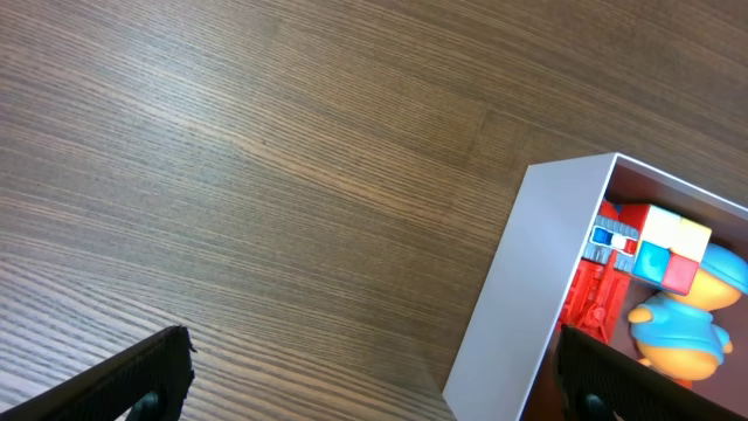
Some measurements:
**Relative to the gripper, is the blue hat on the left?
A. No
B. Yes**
A.

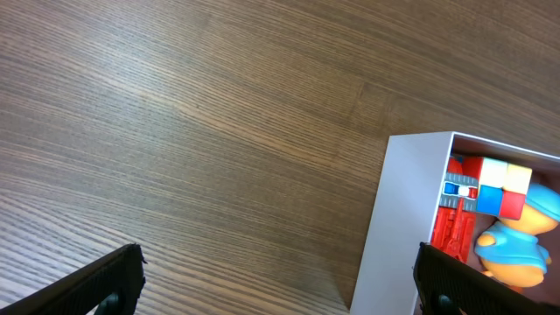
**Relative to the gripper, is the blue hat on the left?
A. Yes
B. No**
B.

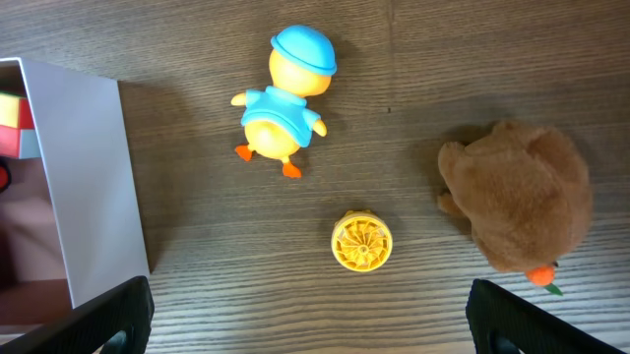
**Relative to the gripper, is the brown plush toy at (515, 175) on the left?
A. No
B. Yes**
A.

